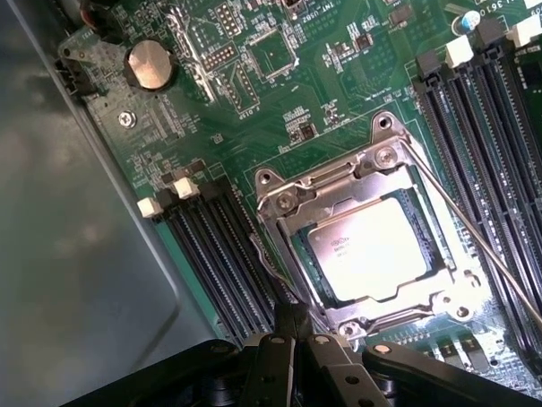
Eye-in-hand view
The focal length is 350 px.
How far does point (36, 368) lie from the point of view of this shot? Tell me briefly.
The z-distance from the camera to point (36, 368) is 0.100 meters.
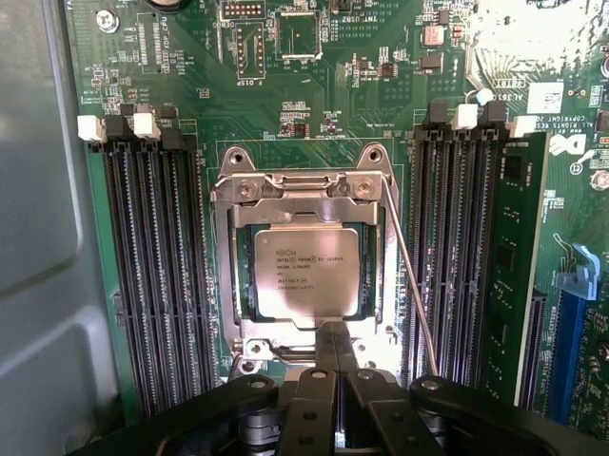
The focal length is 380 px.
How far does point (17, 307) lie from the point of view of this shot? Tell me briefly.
The z-distance from the camera to point (17, 307) is 0.121 meters.
